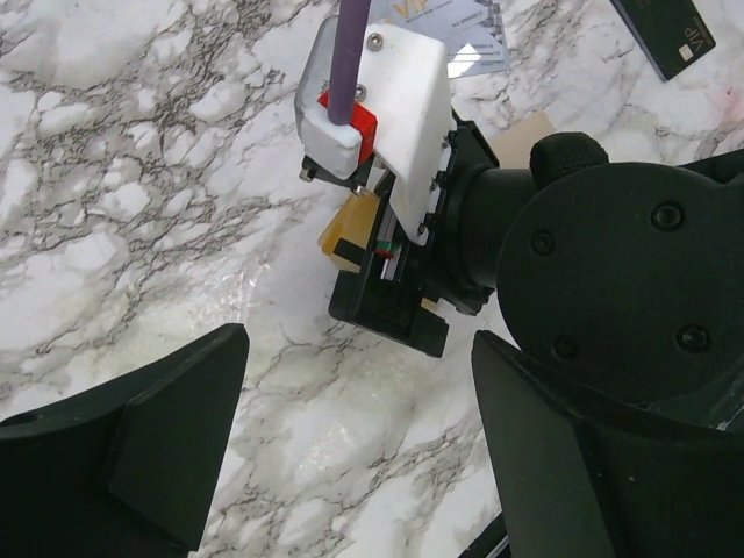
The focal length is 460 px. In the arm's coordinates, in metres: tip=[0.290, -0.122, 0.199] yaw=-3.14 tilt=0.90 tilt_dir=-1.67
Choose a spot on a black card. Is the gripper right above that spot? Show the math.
Black card: pixel (670, 29)
Going straight down, the gripper lands at: (332, 314)
Error right in the picture: about 0.262 m
Error up in the picture: about 0.222 m
Picture right, in the arm's axes = (cos(yaw), sin(yaw)) = (cos(-3.14), sin(-3.14)) = (-1.000, -0.002)
Picture up, in the arm's axes = (-sin(yaw), cos(yaw)) = (0.002, -1.000)
Move = error right * picture right + error up * picture up = 0.262 * (-1.000, -0.002) + 0.222 * (0.002, -1.000) = (-0.262, -0.223) m
New position = tip + move = (0.290, -0.122) + (-0.262, -0.223) = (0.028, -0.345) m
Distance to move = sqrt((-0.262)^2 + (-0.223)^2) = 0.344 m
Lined up (within 0.02 m)? 0.344 >= 0.02, so no
